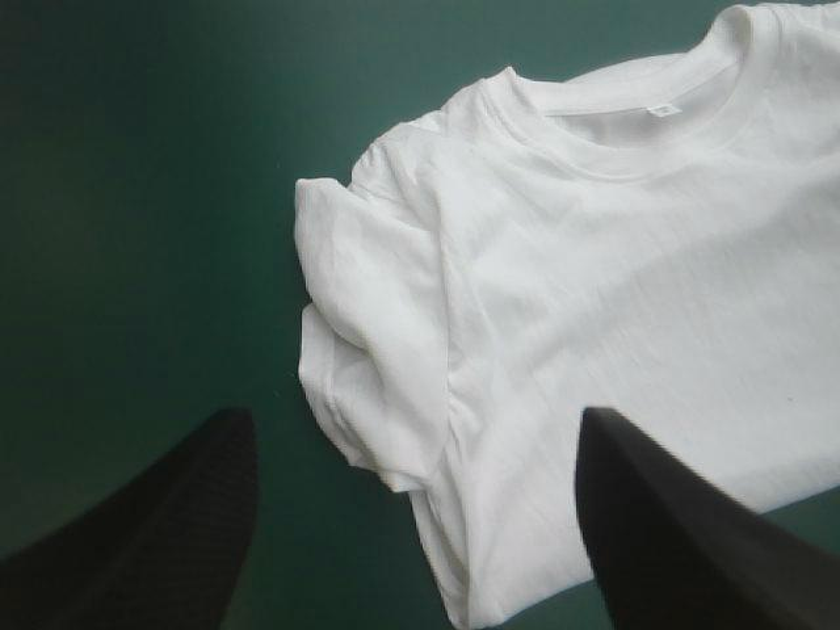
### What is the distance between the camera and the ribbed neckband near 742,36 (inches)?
approx. 16.8 in

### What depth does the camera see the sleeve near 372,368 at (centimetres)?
approx. 35.7 cm

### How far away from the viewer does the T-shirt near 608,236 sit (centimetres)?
approx. 39.2 cm

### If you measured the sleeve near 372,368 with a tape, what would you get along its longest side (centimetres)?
approx. 18.8 cm

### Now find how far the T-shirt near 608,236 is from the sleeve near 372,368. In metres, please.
approx. 0.163 m

